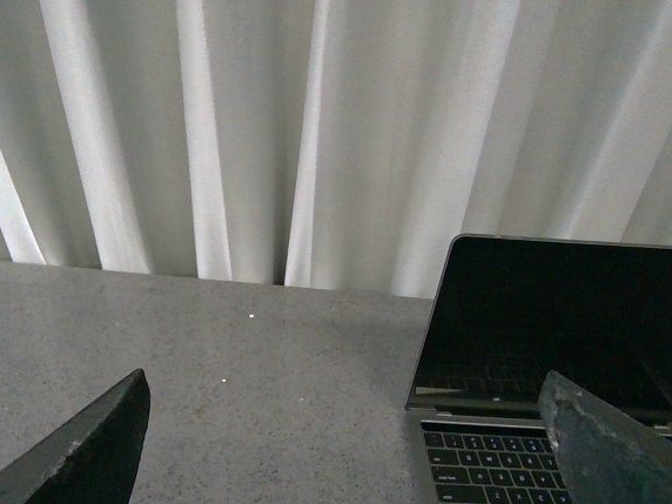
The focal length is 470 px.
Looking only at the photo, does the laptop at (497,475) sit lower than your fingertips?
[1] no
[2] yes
[2]
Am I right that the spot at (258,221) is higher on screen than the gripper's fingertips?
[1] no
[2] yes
[2]
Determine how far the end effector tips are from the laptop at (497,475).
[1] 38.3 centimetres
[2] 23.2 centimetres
[1]
